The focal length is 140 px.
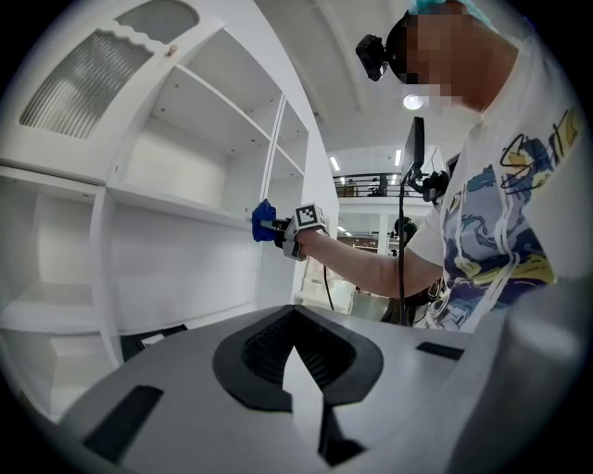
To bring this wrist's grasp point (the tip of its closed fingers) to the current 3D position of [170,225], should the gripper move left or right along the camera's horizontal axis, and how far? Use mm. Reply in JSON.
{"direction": "left", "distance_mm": 439}

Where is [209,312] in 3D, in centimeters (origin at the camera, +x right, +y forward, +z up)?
(-37.9, 52.8, -34.0)

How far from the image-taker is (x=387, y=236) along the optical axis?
3566 millimetres

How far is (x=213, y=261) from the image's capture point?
21.75 inches

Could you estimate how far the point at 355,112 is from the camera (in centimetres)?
344.8

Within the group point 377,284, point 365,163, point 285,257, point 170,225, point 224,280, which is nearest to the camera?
point 377,284

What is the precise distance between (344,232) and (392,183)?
2426mm

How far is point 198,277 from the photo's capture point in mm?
492

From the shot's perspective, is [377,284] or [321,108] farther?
[321,108]

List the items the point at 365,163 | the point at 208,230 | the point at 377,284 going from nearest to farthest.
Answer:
the point at 377,284
the point at 208,230
the point at 365,163

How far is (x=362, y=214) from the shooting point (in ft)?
13.192

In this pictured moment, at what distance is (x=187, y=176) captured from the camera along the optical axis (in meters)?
0.428

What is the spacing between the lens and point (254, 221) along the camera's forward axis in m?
0.434

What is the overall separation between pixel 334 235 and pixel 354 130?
425.1 centimetres

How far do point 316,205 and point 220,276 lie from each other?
52.2cm

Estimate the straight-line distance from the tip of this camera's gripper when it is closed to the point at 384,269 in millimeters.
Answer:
283

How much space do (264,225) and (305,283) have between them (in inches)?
42.74

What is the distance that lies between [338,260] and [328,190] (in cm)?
177.0

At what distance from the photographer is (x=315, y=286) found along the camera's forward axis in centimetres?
131.9

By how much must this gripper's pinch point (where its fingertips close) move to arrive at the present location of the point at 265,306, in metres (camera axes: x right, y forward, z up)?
(-0.177, 0.650, -0.358)

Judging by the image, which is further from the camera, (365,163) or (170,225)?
(365,163)

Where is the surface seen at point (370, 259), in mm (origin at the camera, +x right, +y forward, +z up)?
(188, 320, -57)

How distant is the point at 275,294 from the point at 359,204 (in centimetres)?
401.7

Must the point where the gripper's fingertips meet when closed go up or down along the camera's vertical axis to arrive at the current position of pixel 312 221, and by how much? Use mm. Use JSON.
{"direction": "up", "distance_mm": 93}

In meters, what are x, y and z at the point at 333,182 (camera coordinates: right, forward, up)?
(0.627, 2.141, 0.879)

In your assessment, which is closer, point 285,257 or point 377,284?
point 377,284

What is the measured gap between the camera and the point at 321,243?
36.6 centimetres
